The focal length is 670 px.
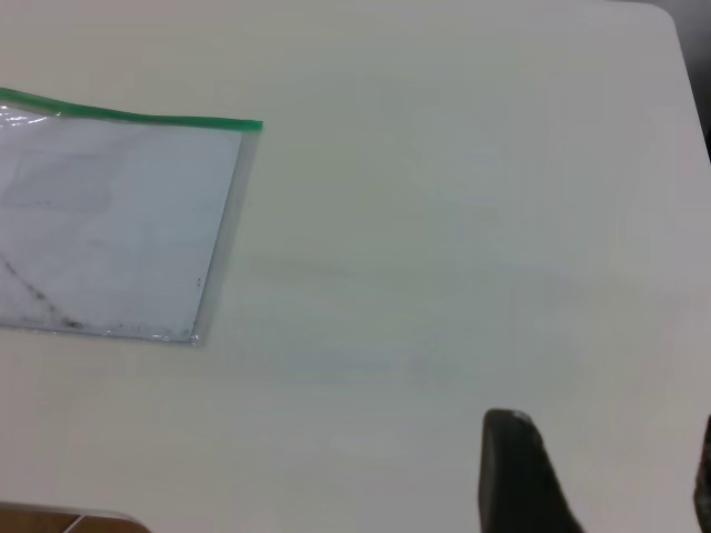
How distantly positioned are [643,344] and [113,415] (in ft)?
1.306

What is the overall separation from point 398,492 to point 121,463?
19.3 centimetres

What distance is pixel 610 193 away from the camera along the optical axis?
23.42 inches

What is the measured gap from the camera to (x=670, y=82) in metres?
0.666

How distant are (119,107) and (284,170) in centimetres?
18.1

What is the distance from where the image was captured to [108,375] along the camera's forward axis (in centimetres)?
51.0

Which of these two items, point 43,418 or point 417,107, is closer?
point 43,418

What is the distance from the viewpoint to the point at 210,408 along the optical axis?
1.625 feet

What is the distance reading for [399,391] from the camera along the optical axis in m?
0.500

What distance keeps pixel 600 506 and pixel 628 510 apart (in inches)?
0.71

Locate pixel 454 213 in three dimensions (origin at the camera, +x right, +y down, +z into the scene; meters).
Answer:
(0.091, -0.051, 0.585)

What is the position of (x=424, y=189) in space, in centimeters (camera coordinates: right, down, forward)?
(6.7, -7.4, 60.0)

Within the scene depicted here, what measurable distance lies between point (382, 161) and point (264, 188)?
11.0 cm

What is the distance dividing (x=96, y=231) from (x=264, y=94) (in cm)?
21.0

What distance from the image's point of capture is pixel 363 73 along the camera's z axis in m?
0.677

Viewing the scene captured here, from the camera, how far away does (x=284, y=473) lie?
46.9 cm

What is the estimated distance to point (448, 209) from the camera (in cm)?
58.8

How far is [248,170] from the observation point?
0.613 m

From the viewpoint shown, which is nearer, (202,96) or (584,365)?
(584,365)

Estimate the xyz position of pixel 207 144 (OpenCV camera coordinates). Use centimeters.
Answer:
(-13.2, -11.8, 62.7)
